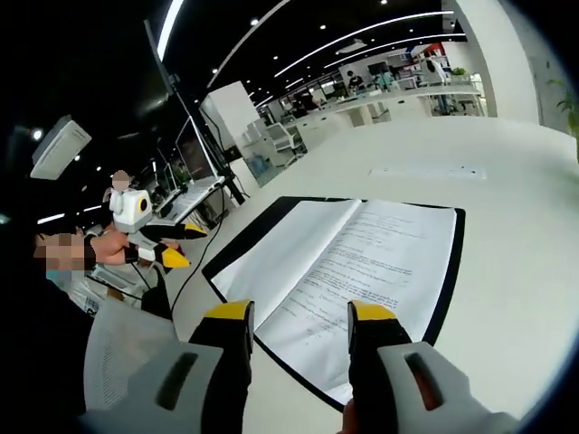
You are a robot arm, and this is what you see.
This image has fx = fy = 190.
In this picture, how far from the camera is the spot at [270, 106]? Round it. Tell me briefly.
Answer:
4.7 metres, roughly.
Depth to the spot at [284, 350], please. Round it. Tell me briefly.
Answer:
Around 0.2 metres.
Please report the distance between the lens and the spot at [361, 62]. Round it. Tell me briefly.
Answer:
I'd estimate 3.8 metres.
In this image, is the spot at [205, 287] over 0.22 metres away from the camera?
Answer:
yes
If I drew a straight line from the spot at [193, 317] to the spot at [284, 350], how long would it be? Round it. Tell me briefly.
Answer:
roughly 0.2 metres
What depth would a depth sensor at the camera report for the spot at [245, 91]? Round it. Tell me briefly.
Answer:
The depth is 4.0 metres.
